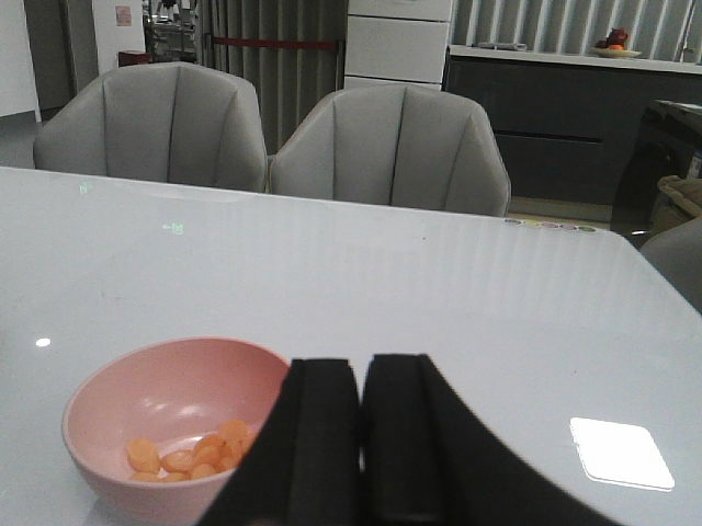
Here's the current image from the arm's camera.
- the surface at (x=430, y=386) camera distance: 100 mm
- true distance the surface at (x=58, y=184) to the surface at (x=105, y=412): 667 mm
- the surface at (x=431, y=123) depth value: 1149 mm
